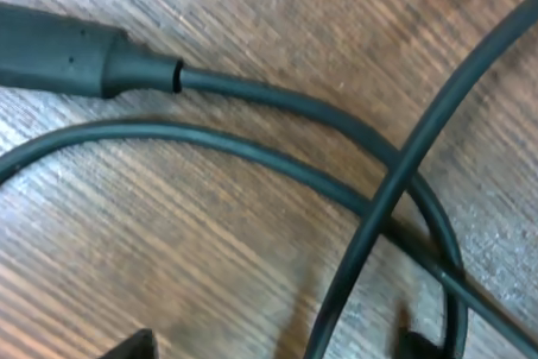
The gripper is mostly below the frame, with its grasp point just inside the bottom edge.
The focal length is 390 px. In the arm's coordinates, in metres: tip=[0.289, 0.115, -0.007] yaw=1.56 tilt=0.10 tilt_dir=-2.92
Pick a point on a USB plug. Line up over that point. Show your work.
USB plug: pixel (18, 46)
Where the gripper would land: (281, 339)
Error right in the picture ≈ -0.051 m
Error up in the picture ≈ 0.069 m
Picture right, in the arm's axes = (cos(yaw), sin(yaw)) = (cos(1.56), sin(1.56)) = (0.011, 1.000)
Picture up, in the arm's axes = (-sin(yaw), cos(yaw)) = (-1.000, 0.011)
Move = error right * picture right + error up * picture up = -0.051 * (0.011, 1.000) + 0.069 * (-1.000, 0.011) = (-0.070, -0.050) m
Target = tip + move = (0.289, 0.115) + (-0.070, -0.050) = (0.219, 0.065) m
Distance to move = sqrt((-0.070)^2 + (-0.050)^2) = 0.086 m
Lined up before the move (within 0.02 m)? 0.086 >= 0.02, so no
